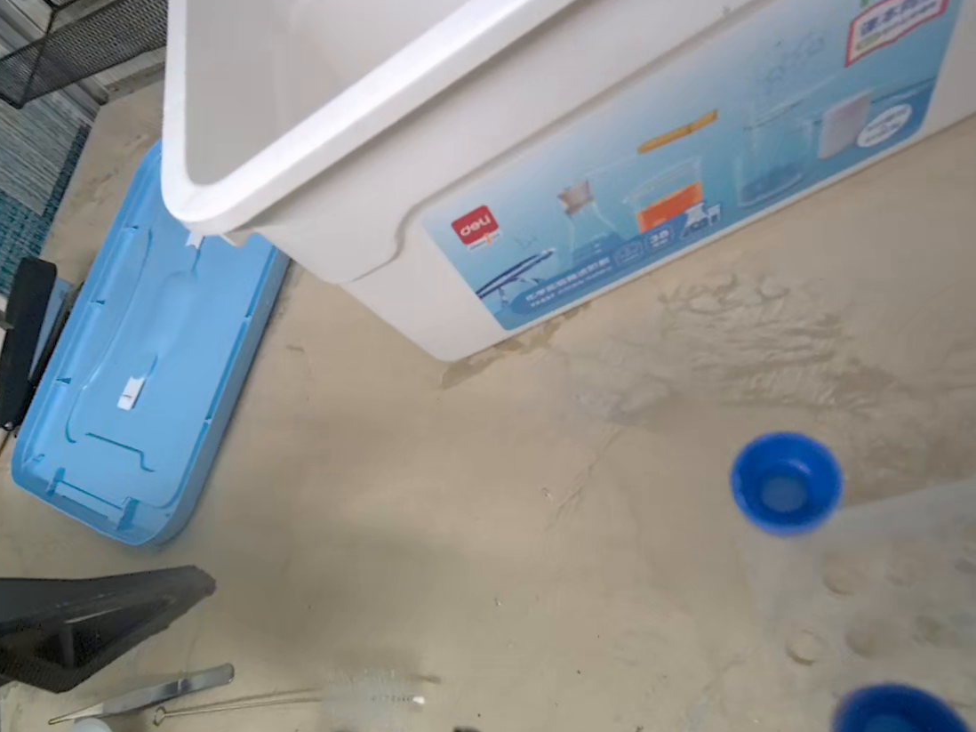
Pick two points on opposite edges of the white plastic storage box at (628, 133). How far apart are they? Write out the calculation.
True size ≈ 30.2 cm
Endpoints: (166, 133), (930, 133)
Size in pixels = 930 - 166 = 764 px
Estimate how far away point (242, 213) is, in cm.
19.4
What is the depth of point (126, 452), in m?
0.465
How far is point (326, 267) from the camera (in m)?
0.242
